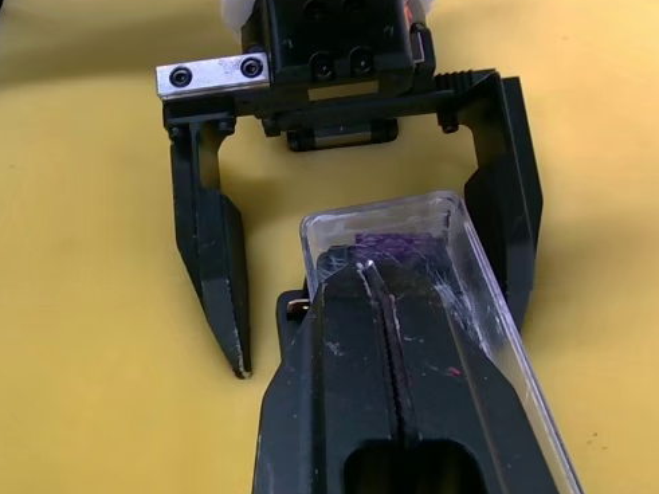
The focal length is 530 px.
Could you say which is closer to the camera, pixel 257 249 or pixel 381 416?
pixel 381 416

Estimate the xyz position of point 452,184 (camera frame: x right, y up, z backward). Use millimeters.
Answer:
(37, 19, -159)

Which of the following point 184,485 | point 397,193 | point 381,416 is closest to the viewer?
point 381,416

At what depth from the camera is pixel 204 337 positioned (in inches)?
5.37

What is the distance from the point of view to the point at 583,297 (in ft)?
0.46

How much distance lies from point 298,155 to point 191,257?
0.06 m

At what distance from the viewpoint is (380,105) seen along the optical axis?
0.14 metres

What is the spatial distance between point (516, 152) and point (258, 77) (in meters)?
0.07

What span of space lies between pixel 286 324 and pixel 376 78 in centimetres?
6.4

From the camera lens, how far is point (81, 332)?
139 millimetres

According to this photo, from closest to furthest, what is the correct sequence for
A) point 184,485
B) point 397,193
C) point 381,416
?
point 381,416
point 184,485
point 397,193

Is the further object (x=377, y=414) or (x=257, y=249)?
(x=257, y=249)

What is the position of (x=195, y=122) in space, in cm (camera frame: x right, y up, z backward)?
(-3.4, 3.2, -13.3)

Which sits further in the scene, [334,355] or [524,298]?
[524,298]

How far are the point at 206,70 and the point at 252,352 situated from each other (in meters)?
0.07

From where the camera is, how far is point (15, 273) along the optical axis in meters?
0.15

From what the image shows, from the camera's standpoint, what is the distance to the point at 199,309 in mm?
141

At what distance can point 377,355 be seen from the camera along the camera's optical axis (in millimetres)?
67

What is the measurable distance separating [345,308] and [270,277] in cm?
7.2

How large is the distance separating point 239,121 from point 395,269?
4.16 inches

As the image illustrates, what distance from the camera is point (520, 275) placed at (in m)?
0.13

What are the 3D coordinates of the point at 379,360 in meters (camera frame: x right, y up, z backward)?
(0.006, -0.014, -0.066)

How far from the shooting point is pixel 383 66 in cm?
12.1
